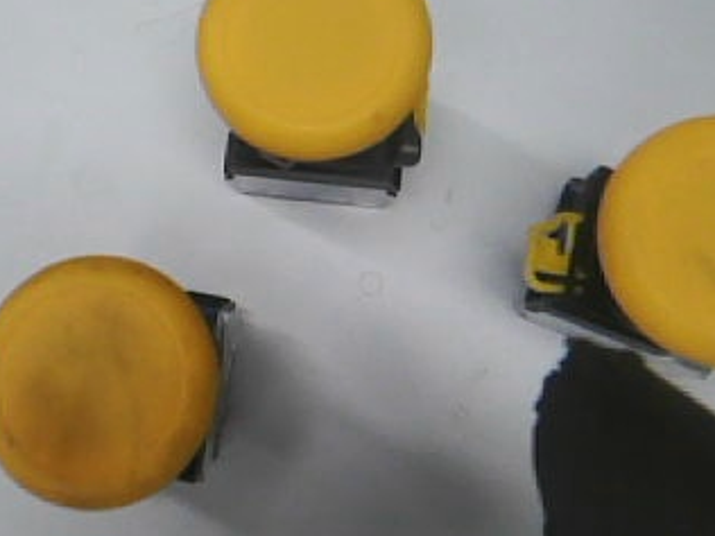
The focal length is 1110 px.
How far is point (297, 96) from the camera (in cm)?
17.6
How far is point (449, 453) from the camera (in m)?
0.234
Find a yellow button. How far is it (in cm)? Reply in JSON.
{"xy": [313, 26], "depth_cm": 17.8}
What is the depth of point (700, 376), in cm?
23.2
